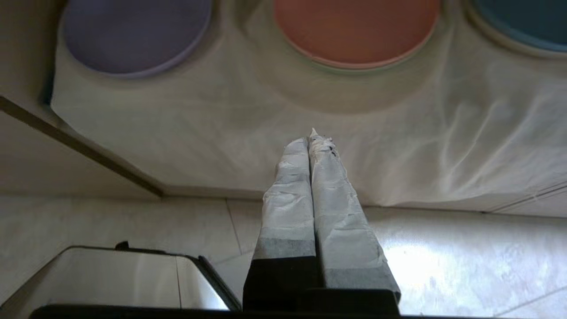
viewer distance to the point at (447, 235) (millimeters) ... 707
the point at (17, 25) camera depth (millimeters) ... 351
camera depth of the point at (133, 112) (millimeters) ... 364
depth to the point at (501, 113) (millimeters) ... 335
